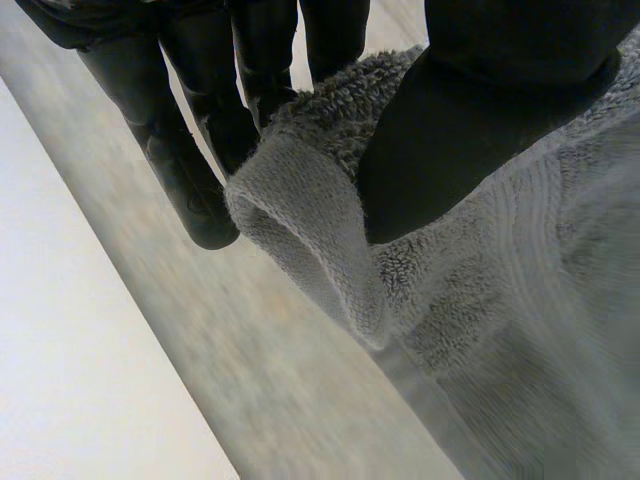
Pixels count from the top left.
The camera sees the spot at (301, 422) at a depth of 21.5 in.
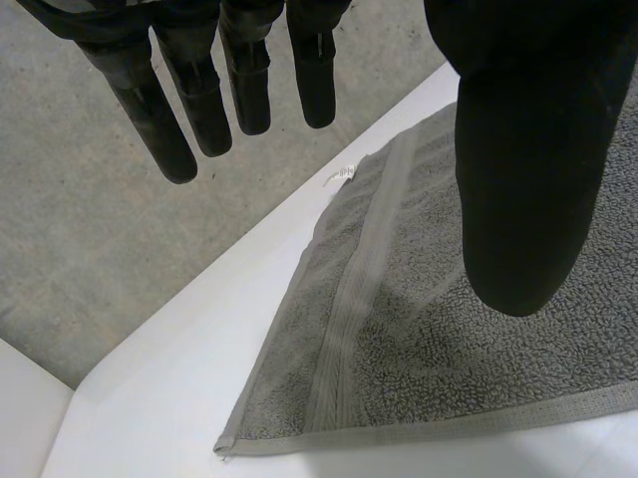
The camera sees the spot at (174, 289) at a depth of 23.5 in.
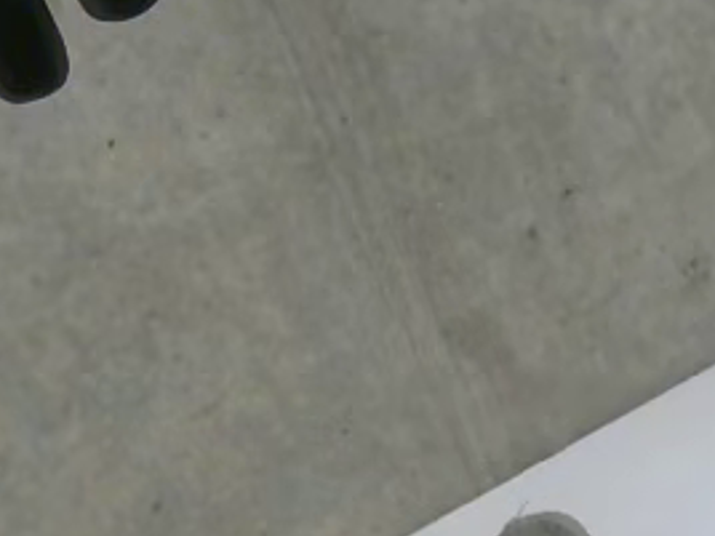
The camera sees the spot at (313, 526) at a depth of 27.6 in.
